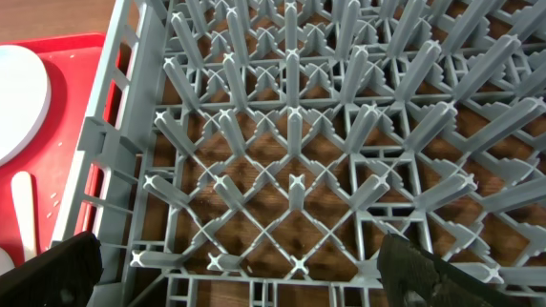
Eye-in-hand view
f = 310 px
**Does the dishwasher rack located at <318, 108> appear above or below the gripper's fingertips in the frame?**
Above.

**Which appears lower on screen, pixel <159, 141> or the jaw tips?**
The jaw tips.

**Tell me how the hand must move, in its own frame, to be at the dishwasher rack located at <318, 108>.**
Right 80 millimeters, down 36 millimeters, forward 230 millimeters.

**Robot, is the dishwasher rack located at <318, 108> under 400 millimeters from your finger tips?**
Yes.

